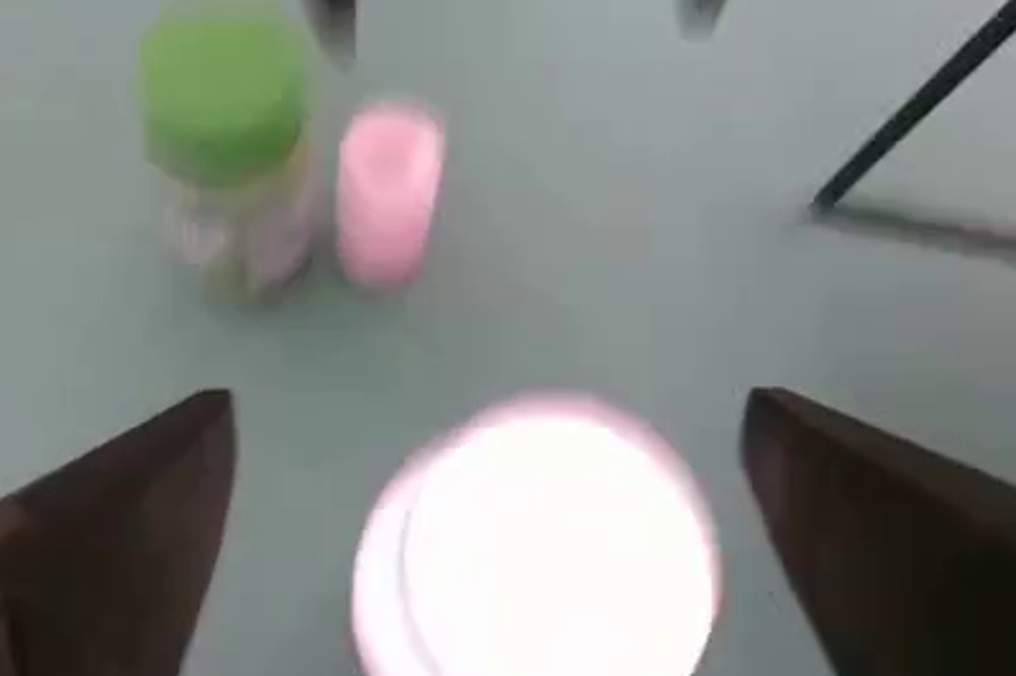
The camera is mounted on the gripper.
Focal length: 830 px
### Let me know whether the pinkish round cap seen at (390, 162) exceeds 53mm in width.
no

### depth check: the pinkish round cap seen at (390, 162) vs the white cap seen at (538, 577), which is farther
the pinkish round cap

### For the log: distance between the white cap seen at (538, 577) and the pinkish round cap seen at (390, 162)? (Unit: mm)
approximately 149mm

